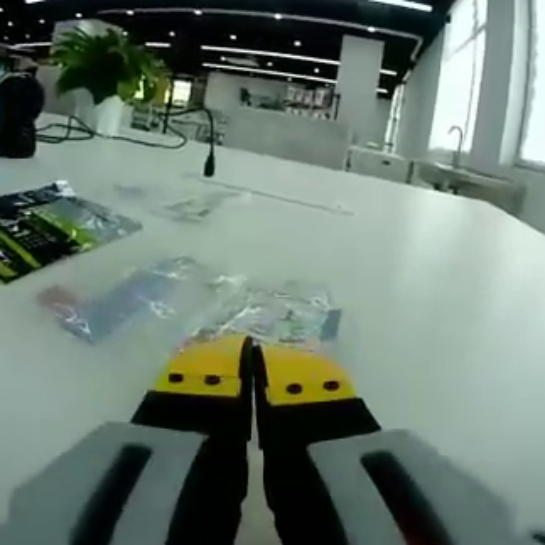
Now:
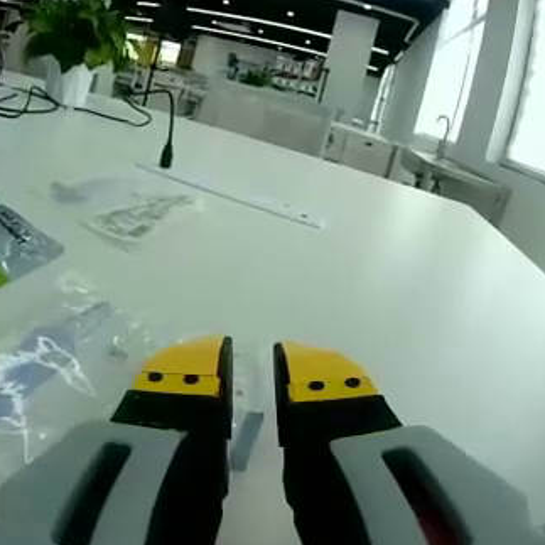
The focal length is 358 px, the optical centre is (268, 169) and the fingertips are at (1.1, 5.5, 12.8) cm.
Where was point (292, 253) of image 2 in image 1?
[333, 231]
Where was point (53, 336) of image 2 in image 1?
[143, 282]
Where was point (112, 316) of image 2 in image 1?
[193, 268]
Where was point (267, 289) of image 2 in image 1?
[318, 252]
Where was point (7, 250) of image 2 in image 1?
[91, 224]
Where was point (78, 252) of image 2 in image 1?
[154, 227]
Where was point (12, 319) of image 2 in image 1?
[106, 270]
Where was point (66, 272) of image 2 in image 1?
[146, 241]
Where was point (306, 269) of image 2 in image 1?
[346, 240]
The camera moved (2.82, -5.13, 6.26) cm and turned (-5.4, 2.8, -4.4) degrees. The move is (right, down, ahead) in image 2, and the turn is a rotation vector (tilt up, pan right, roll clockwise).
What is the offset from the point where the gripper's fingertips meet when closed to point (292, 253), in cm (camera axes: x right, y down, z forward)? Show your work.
Same point in image 1: (333, 231)
Lens distortion: small
With the camera's turn undone = (333, 231) rotated by (5.4, -2.8, 4.4) degrees = (311, 200)
Parallax in y = 200 - 253 = -53 px
Pixels from centre = 200 - 169 = 31 px
Depth = (focal length × move down - pixels from centre × move ahead) / parallax = (358 × (-5.13) - 31 × 6.26) / (-53) = (-1836.54 - 194.06) / (-53) = -2030.6 / (-53) = 38.3 cm
Right of the camera ≈ 2.6 cm
Down from the camera ≈ 9.3 cm
Offset = (right, down, depth) - fingertips = (2.6, 9.3, 38.3) - (1.1, 5.5, 12.8) = (1.5, 3.8, 25.5) cm
Between the fingers? no
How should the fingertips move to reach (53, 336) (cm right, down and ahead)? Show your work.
Same point in image 1: (143, 282)
Lens distortion: too large to triangulate
Depth ≈ 16.6 cm
Right of the camera ≈ -12.7 cm
Down from the camera ≈ 9.9 cm
Offset = (right, down, depth) - fingertips = (-12.7, 9.9, 16.6) - (1.1, 5.5, 12.8) = (-13.8, 4.4, 3.8) cm
Between the fingers? no
